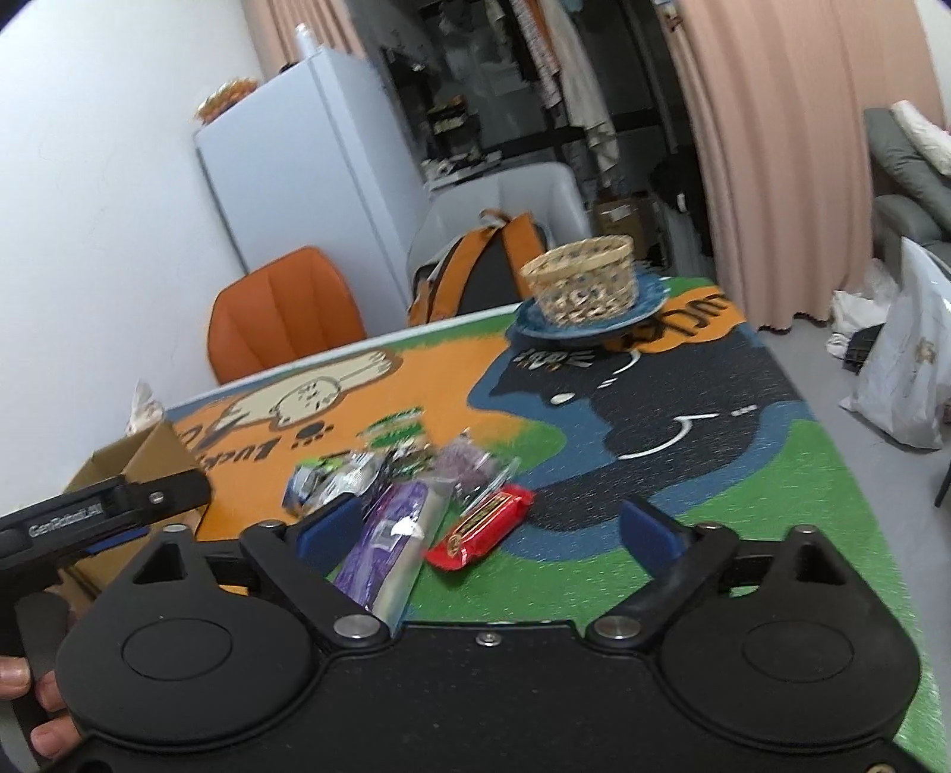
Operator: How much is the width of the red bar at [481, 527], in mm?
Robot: Around 23 mm across.
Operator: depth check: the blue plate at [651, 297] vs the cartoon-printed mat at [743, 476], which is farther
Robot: The blue plate is the farther one.
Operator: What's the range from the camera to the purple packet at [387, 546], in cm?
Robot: About 23.0 cm from the camera.
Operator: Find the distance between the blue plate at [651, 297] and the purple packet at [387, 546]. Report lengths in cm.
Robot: Approximately 32.0 cm.
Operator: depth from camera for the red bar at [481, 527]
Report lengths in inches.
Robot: It's about 9.4 in away.
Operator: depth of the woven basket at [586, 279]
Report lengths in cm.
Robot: I'd estimate 37.2 cm.
